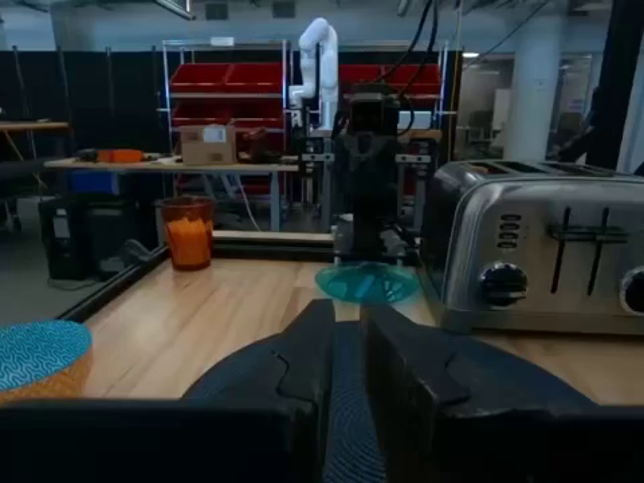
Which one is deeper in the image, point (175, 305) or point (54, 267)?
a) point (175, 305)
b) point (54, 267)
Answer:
b) point (54, 267)
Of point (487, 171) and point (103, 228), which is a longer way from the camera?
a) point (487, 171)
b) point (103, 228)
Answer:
b) point (103, 228)
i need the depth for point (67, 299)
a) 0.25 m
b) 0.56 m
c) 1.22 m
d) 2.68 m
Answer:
d) 2.68 m
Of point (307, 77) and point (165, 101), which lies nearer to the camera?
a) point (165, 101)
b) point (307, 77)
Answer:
b) point (307, 77)
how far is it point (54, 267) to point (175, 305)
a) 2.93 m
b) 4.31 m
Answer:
a) 2.93 m
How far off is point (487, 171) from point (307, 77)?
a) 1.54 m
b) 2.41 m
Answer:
b) 2.41 m
